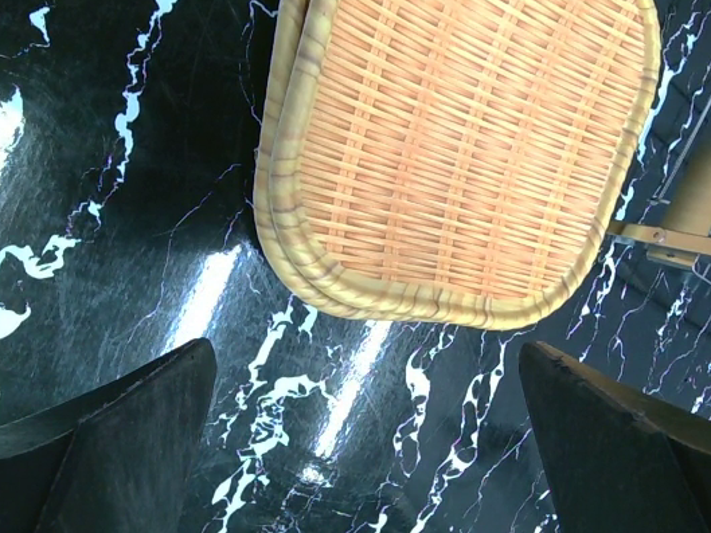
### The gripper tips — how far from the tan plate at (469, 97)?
Estimated at 16.3 cm.

